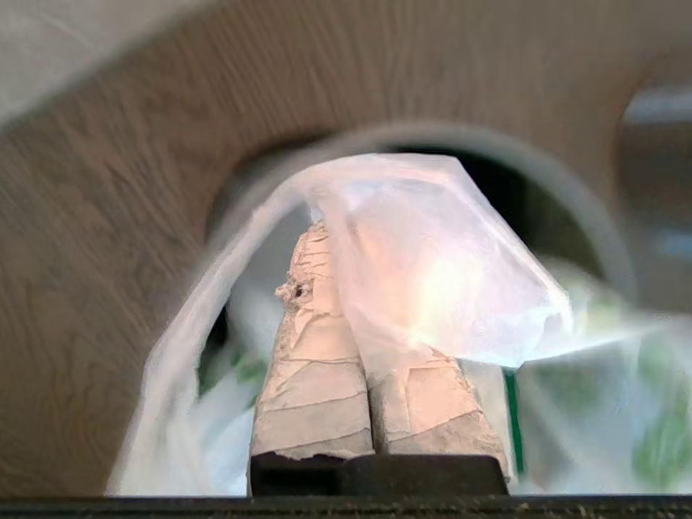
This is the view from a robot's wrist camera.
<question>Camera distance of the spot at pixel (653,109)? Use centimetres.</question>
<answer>roughly 53 cm</answer>
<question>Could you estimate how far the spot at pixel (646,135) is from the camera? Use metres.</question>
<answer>roughly 0.54 m</answer>
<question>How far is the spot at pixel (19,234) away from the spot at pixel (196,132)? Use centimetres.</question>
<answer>roughly 20 cm</answer>
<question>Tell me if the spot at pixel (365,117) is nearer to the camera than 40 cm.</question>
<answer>no</answer>
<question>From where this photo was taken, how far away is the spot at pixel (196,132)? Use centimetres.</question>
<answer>roughly 45 cm</answer>
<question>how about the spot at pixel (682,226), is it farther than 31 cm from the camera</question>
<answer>yes</answer>
